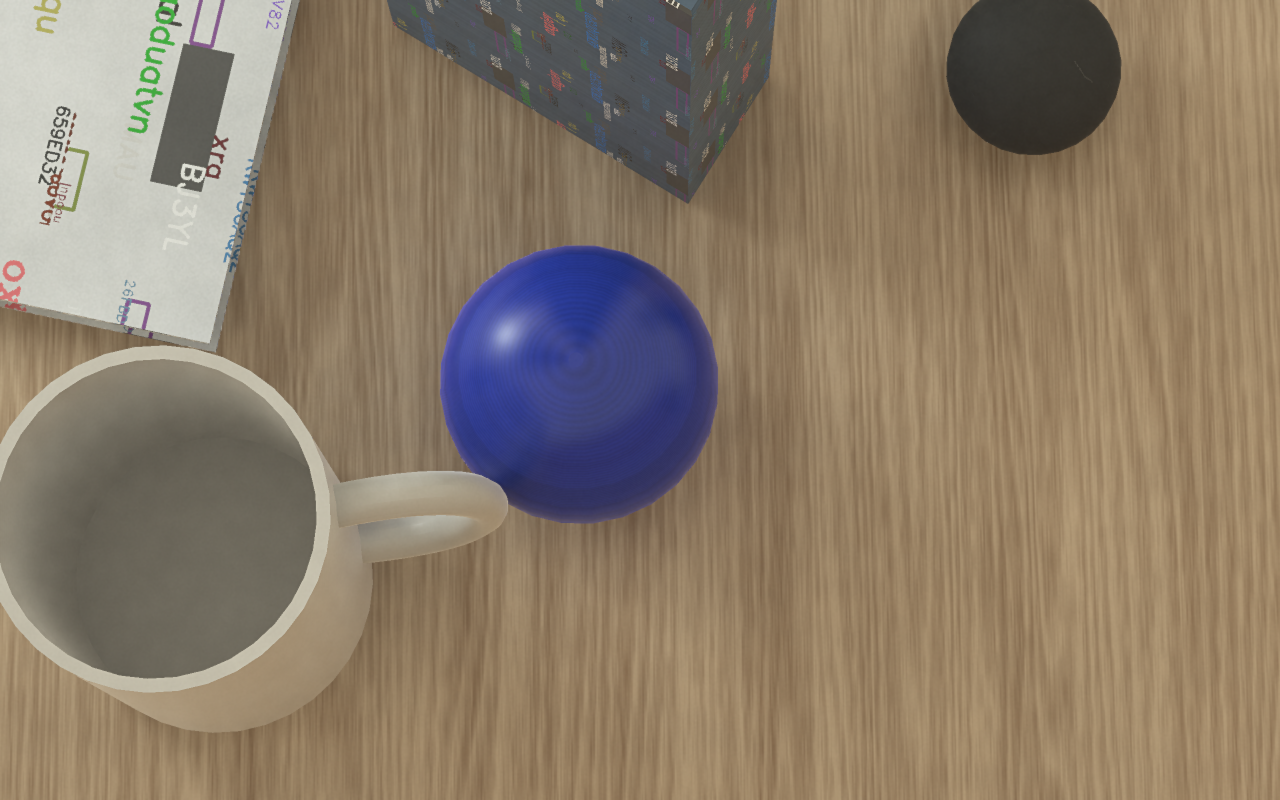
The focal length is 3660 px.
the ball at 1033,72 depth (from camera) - 88.0 cm
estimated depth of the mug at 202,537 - 90.1 cm
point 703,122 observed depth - 85.5 cm
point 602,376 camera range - 84.4 cm
